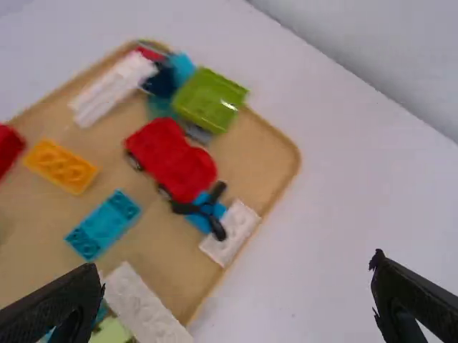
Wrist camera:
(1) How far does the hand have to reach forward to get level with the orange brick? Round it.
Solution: 17 centimetres
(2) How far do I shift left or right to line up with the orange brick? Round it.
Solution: Left 17 centimetres
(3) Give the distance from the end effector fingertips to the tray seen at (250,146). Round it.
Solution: 25 centimetres
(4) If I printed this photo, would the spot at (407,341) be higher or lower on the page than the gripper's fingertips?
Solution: Lower
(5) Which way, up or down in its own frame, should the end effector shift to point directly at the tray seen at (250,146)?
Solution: Down
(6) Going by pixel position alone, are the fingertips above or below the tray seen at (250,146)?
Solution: Below
